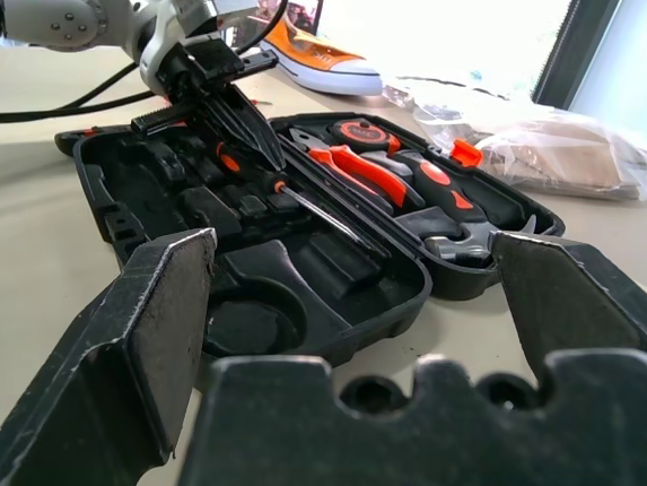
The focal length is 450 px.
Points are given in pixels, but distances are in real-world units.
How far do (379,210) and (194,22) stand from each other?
6.66 inches

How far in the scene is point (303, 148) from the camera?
13.36 inches

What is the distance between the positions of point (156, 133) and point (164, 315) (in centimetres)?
28.4

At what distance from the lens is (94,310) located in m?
0.063

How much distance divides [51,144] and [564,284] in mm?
379

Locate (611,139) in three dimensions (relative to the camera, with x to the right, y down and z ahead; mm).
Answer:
(314, -113, 480)

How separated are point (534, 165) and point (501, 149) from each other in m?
0.035

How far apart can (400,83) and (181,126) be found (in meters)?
0.398

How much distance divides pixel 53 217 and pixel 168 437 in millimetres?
259

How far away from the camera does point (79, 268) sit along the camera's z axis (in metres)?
0.246

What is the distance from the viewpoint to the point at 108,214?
0.245m

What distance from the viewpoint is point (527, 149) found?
0.439 m

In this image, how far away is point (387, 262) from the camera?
26.7 cm

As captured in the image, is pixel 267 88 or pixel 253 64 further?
pixel 267 88

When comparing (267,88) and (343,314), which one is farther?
(267,88)

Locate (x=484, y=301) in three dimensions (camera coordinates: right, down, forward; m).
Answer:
(0.101, 0.036, 0.281)

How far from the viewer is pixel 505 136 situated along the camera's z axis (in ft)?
1.492

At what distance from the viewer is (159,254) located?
2.97 inches

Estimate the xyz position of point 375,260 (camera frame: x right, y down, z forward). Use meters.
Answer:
(0.031, 0.010, 0.270)

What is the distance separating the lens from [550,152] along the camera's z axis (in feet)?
1.465

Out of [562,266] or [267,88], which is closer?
[562,266]

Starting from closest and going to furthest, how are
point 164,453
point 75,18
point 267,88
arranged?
point 164,453
point 75,18
point 267,88

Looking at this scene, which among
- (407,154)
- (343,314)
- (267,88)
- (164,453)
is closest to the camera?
(164,453)
